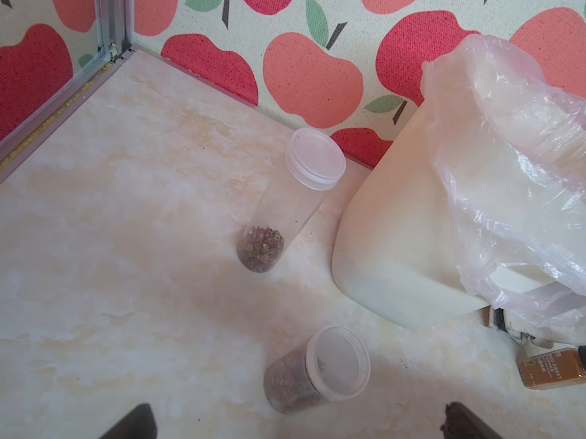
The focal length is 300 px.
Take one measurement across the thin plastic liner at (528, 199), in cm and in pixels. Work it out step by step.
True span ≈ 23.0 cm
Edges: (445, 55), (584, 296)
Apparent span = √((584 − 445)² + (296 − 55)²) = 278 px
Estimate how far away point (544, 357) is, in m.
0.47
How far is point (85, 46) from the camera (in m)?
0.46
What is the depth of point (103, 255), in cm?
31.3
